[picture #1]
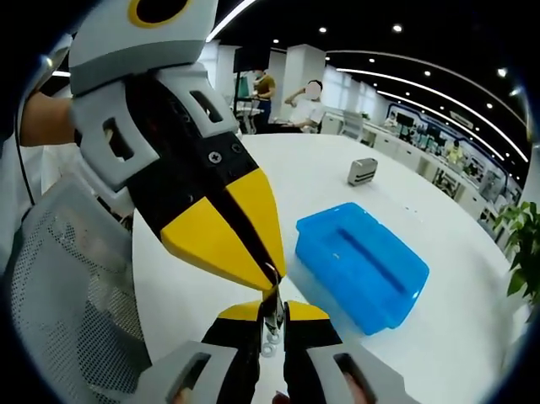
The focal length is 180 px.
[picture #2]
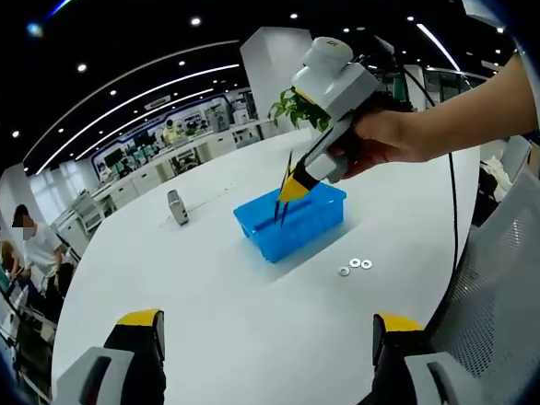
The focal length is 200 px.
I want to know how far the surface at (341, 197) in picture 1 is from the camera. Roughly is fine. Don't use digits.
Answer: thirty-eight centimetres
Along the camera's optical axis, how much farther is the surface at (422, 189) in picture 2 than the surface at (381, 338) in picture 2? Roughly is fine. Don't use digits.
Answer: twenty-eight centimetres
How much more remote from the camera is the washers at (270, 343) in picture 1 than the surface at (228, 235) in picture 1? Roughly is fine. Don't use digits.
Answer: eight centimetres
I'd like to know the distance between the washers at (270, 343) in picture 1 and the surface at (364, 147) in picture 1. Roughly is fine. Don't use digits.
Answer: one hundred six centimetres
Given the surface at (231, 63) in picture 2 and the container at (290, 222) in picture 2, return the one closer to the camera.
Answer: the container at (290, 222) in picture 2
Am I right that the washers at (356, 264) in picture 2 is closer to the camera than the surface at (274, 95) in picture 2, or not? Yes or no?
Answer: yes
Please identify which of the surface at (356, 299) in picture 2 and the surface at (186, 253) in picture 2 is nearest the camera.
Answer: the surface at (356, 299) in picture 2
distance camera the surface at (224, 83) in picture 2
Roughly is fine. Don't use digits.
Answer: four hundred twenty-five centimetres
